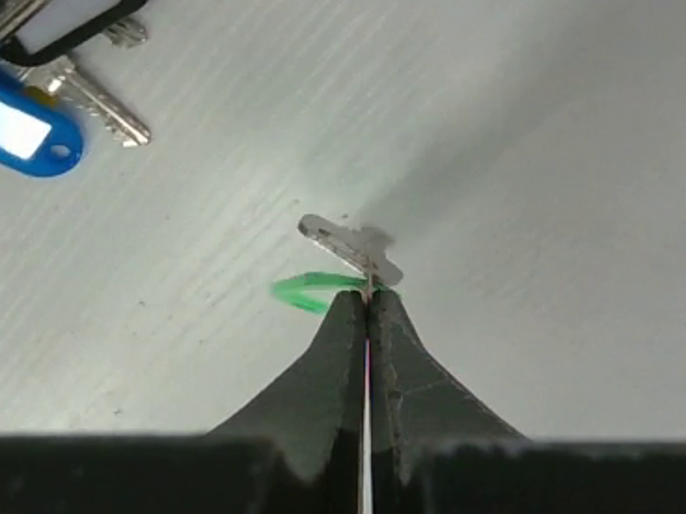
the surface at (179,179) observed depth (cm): 21.9
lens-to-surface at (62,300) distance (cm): 23.7
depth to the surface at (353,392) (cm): 9.4
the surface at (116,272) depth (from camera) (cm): 23.3
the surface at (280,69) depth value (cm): 20.5
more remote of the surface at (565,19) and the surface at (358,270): surface at (358,270)
